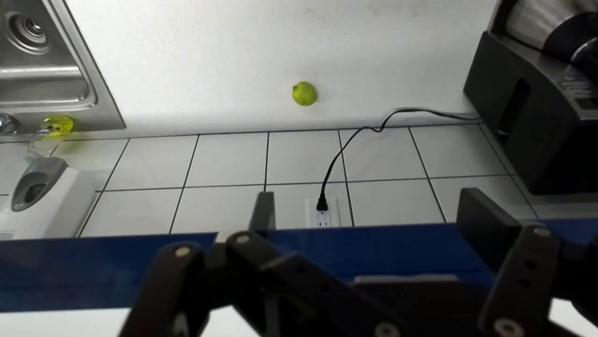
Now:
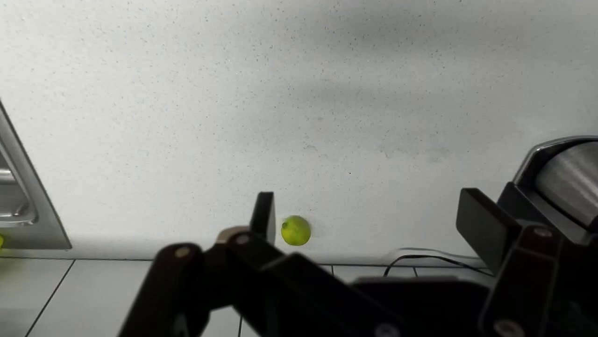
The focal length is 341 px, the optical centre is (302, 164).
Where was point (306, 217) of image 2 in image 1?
[312, 82]
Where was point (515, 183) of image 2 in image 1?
[489, 31]
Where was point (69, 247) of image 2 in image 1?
[124, 126]
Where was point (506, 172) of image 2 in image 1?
[481, 24]
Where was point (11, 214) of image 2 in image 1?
[77, 99]
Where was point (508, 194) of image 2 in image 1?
[483, 42]
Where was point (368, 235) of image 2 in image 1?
[367, 97]
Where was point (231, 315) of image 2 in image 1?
[258, 164]
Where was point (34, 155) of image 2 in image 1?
[89, 39]
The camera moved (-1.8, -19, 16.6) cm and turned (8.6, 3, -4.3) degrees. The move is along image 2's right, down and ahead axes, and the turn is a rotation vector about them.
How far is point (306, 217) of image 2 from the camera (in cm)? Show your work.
Match in image 1: (312, 82)
Lens distortion: small
With the camera's turn undone = (312, 82) rotated by (-8.6, -3, 4.3) degrees = (298, 135)
Shift in y = 135 - 217 = -82 px
Pixels from centre = 135 - 164 = -29 px
Depth = (focal length * move down - pixels from centre * move ahead) / shift = (341 * (-19) - (-29) * 16.6) / (-82) = (-6479 - (-481.4)) / (-82) = -5997.6 / (-82) = 73.1 cm
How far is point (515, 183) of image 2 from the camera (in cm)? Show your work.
Match in image 1: (489, 31)
Lens distortion: small
With the camera's turn undone = (489, 31) rotated by (-8.6, -3, 4.3) degrees = (466, 102)
Shift in y = 102 - 183 = -81 px
Pixels from centre = 102 - 164 = -62 px
Depth = (focal length * move down - pixels from centre * move ahead) / shift = (341 * (-19) - (-62) * 16.6) / (-81) = (-6479 - (-1029.2)) / (-81) = -5449.8 / (-81) = 67.3 cm
